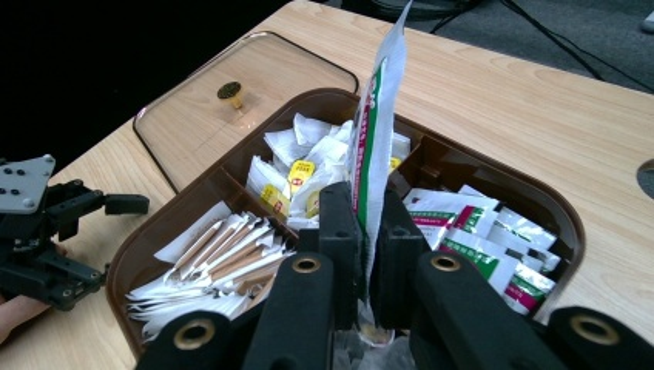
From the viewpoint of this photo, the surface at column 428, row 275 is 2.6 inches away.
In the real scene, the surface at column 568, row 94 and the surface at column 495, row 65 are separated by 3.1 inches, point to point.
Checking the surface at column 495, row 65 against the surface at column 458, row 156, the one with less depth is the surface at column 458, row 156.
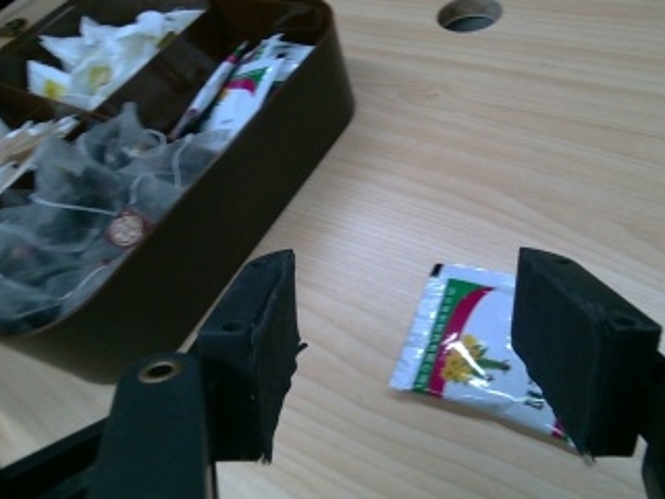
From the viewpoint of this photo, the surface at column 487, row 416 is 7.2 inches away.
In the real scene, the surface at column 339, row 265 and the surface at column 408, row 211 are separated by 2.0 inches, point to point.
Checking the surface at column 497, row 117 against the surface at column 107, row 373, the one with less depth is the surface at column 107, row 373.
